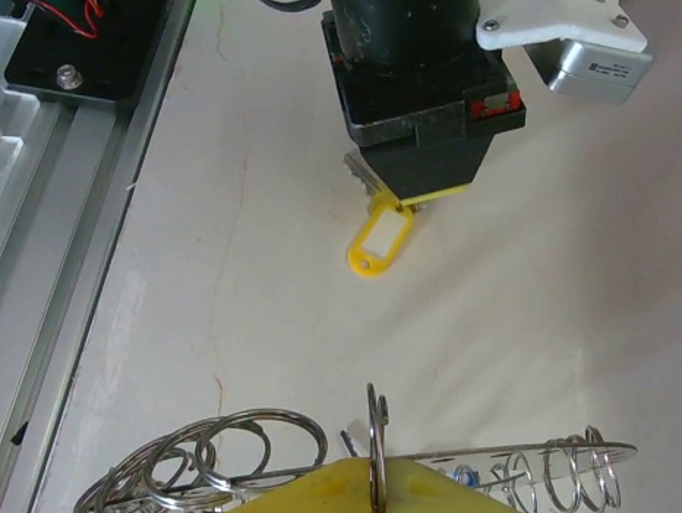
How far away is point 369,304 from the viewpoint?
0.293 meters

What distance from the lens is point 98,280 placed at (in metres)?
0.285

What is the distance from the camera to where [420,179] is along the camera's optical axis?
25.9cm

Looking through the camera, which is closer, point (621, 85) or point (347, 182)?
point (621, 85)

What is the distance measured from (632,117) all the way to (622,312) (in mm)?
143

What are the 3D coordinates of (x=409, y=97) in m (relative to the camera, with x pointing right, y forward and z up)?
(0.025, 0.213, 0.058)

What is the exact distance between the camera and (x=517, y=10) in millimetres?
217

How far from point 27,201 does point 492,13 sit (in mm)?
241

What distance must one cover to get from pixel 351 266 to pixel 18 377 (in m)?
0.163

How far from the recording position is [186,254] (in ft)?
0.970

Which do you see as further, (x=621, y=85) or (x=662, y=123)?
(x=662, y=123)

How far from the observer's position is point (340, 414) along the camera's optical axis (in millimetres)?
266

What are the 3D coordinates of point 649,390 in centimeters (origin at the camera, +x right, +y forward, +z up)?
(16.0, 28.7, -6.9)

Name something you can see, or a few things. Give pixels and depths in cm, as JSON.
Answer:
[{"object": "table", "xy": [666, 298], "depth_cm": 31.2}]

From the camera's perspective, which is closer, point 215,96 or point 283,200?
point 283,200

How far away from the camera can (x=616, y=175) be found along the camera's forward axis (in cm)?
34.8

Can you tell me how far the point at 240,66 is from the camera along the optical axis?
1.163ft

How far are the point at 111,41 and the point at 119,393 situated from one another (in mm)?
202
